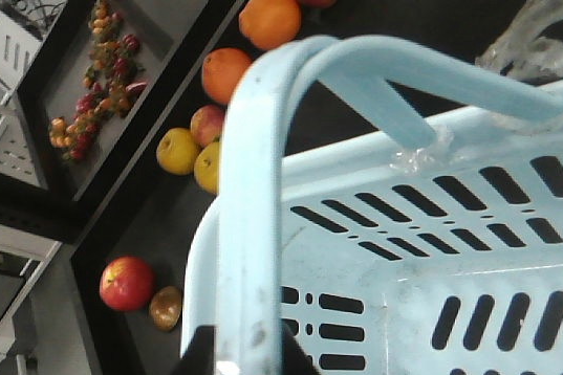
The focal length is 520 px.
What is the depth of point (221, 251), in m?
0.093
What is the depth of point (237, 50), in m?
0.851
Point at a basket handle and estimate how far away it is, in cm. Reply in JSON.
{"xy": [354, 67], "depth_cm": 12.5}
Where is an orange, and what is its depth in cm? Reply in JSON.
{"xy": [268, 21], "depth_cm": 79.5}
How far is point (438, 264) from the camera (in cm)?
30.3
